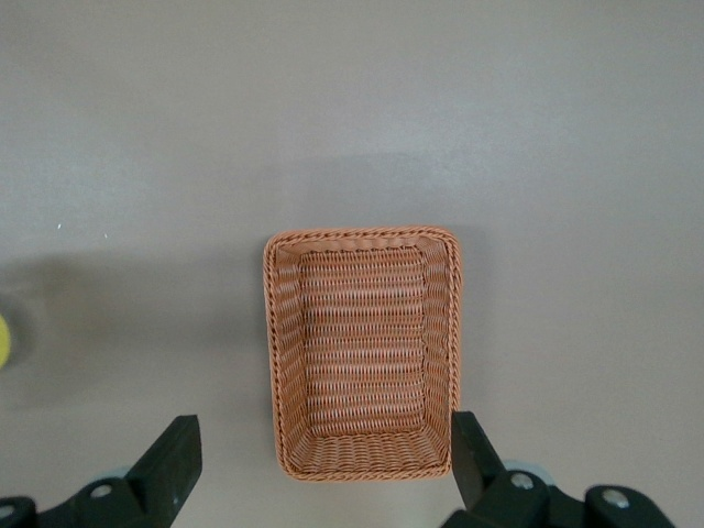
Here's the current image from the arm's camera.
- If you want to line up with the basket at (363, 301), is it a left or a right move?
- right
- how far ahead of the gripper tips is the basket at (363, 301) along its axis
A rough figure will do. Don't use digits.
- four hundred twenty-one millimetres
